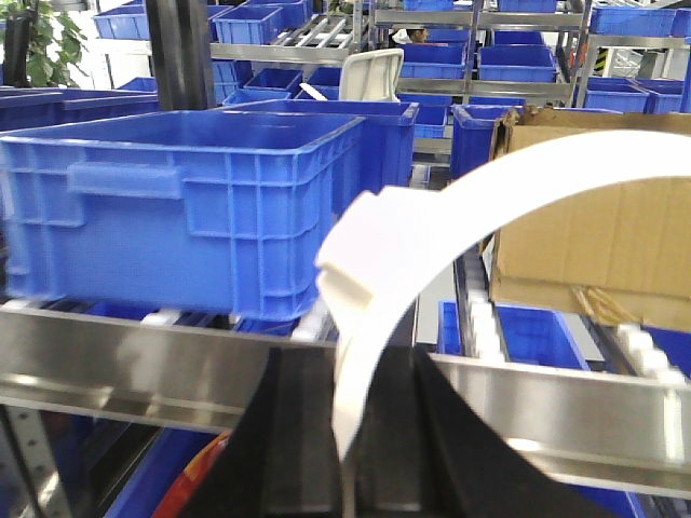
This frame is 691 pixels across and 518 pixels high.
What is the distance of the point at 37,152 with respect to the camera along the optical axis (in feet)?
1.56

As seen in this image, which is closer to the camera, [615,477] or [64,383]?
[615,477]

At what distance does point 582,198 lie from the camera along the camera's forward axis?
517mm

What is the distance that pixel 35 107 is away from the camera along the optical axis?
92.5 cm

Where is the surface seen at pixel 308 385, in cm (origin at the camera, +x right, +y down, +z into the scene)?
(-0.7, 2.7, 9.7)

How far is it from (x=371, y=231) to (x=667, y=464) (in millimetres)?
455

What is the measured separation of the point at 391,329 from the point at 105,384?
1.614ft

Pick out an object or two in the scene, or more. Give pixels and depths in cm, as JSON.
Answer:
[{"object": "white pipe", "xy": [518, 179], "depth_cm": 9.8}, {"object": "brown cardboard box", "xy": [605, 236], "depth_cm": 51.9}, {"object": "blue crate", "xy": [184, 206], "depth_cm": 47.4}]

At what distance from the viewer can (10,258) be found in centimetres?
54.2

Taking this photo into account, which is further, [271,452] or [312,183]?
[312,183]

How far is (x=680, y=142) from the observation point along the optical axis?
99mm

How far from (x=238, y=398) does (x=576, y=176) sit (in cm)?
45.6

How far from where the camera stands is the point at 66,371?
0.52 metres

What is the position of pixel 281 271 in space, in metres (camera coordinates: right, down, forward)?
(-0.059, 0.028, 0.490)

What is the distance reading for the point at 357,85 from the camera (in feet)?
8.29

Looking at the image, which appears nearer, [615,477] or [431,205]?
[431,205]

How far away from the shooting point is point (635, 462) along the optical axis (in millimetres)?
437

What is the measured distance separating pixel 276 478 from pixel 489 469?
0.097 feet
